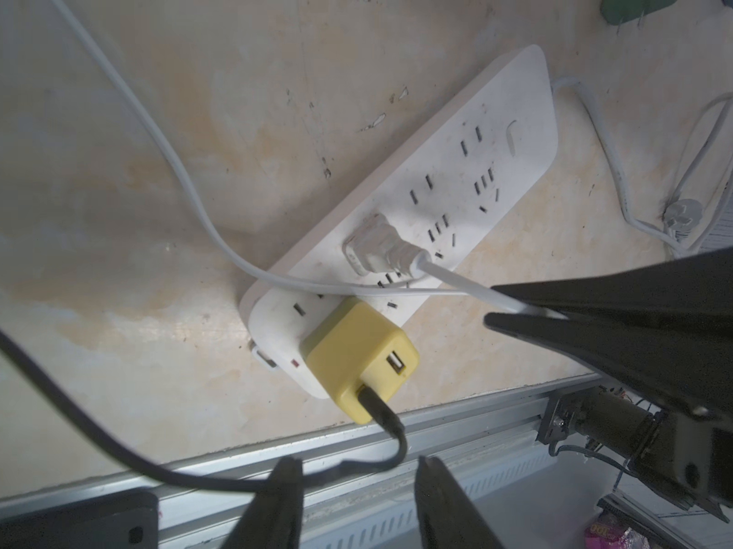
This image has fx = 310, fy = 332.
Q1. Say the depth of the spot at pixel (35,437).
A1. 124 mm.

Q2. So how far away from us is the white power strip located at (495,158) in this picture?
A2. 195 mm.

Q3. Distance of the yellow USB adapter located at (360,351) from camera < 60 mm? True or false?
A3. False.

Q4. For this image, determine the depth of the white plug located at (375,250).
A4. 148 mm.

